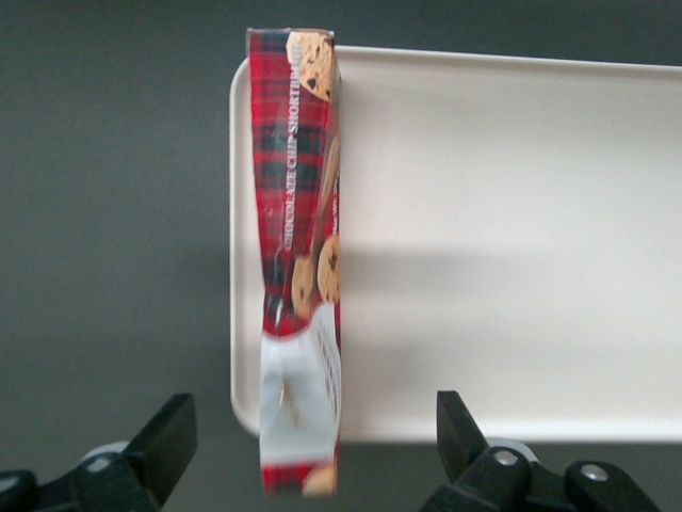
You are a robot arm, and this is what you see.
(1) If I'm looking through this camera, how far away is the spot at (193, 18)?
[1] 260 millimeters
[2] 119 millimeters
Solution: [1]
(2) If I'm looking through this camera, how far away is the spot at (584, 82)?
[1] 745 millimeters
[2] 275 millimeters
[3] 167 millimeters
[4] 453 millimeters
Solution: [2]
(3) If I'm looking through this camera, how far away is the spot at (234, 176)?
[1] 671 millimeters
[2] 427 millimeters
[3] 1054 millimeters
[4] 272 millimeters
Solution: [4]
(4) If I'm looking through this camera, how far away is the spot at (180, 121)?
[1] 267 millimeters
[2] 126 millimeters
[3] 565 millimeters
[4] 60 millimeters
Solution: [1]
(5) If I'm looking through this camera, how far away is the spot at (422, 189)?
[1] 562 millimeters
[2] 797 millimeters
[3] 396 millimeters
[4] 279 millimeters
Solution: [4]
